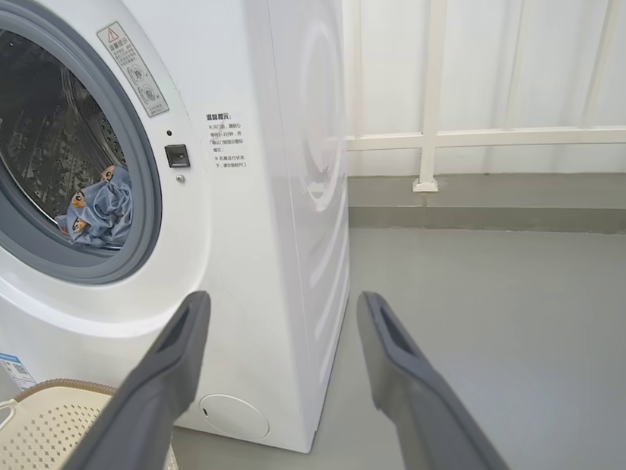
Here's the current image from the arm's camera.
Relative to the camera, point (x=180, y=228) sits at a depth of 0.38 metres.
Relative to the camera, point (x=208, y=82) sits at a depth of 0.28 metres.
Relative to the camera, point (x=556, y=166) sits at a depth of 1.15 metres.
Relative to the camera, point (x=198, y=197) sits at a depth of 0.36 metres.
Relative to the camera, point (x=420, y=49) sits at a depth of 0.99 metres.
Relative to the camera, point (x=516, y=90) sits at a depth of 1.01 metres.
